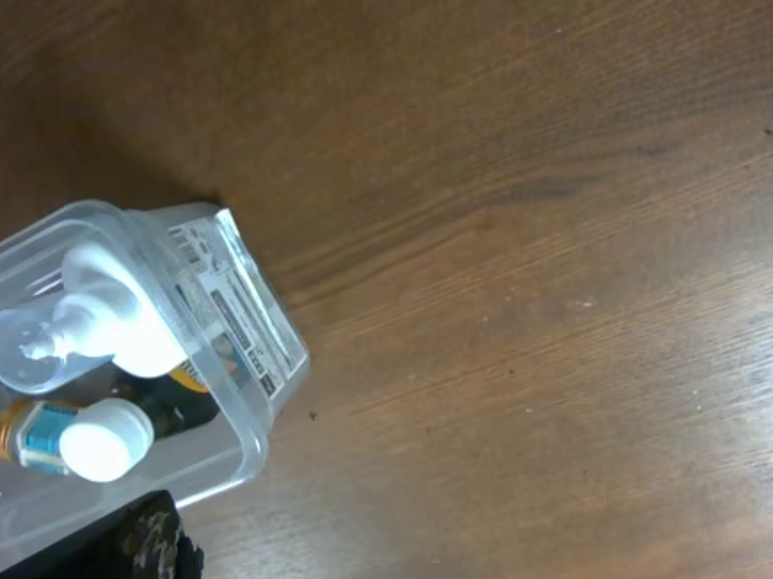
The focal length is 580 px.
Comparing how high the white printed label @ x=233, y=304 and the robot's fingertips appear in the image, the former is higher.
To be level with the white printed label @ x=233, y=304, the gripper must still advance 180 mm.
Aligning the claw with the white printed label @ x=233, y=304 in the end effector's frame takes 108 mm to the left and 40 mm down.
